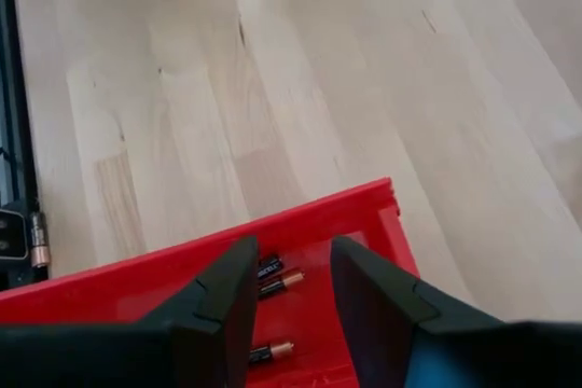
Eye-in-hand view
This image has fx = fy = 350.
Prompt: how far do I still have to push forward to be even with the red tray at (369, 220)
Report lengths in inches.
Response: Approx. 5.2 in.

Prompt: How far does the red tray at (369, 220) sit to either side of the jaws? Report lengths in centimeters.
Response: 6.5 cm to the right.

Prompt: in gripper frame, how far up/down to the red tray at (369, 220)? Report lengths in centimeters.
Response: 5.0 cm down.

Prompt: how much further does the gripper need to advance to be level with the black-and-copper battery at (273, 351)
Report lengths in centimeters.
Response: Approx. 10.8 cm.

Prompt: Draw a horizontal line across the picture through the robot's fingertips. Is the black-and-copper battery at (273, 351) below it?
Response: Yes.

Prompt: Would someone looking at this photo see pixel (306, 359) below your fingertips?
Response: Yes.

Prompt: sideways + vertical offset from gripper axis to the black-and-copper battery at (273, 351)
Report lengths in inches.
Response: 0.1 in to the left, 5.8 in down.

